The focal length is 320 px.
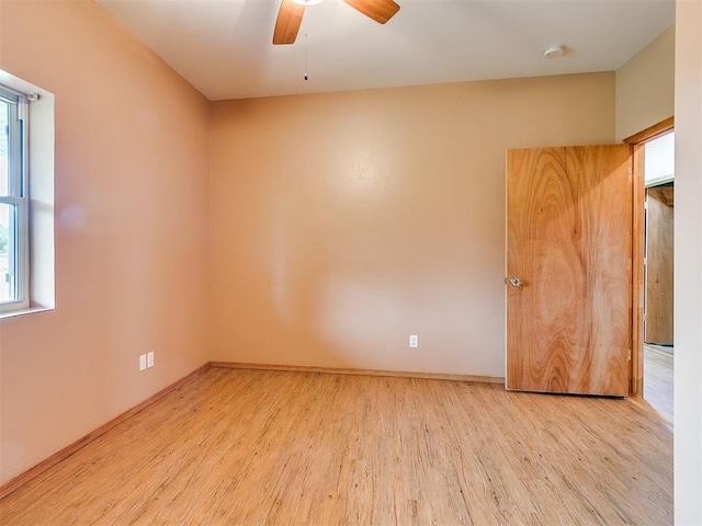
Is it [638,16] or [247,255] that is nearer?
[638,16]

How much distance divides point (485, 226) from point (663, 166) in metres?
2.62

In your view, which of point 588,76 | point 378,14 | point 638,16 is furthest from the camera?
point 588,76

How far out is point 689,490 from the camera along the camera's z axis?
1157mm

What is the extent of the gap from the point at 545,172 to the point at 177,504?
130 inches

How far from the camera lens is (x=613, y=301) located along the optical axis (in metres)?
2.62

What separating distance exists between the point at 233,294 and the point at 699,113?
3370mm

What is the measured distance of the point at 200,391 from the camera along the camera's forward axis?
107 inches

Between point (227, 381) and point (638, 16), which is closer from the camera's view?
point (638, 16)

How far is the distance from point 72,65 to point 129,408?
225 cm

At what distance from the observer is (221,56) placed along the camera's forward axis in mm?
2500

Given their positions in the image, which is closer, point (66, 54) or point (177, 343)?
point (66, 54)

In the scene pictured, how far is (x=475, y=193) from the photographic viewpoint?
9.62ft

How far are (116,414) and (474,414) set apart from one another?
2.53 metres

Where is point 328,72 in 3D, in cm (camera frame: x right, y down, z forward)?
(-19, -164, 273)

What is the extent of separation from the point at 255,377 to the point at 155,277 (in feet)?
4.18

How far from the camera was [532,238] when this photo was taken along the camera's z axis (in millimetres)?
2701

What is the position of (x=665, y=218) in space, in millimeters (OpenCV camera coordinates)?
(3964, -560, 4004)

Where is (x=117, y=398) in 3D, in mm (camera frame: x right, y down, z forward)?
(-1606, 934, 2188)

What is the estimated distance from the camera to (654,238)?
402 centimetres

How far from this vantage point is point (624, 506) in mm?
1501

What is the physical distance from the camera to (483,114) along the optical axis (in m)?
2.90

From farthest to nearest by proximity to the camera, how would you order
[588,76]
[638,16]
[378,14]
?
[588,76] → [638,16] → [378,14]
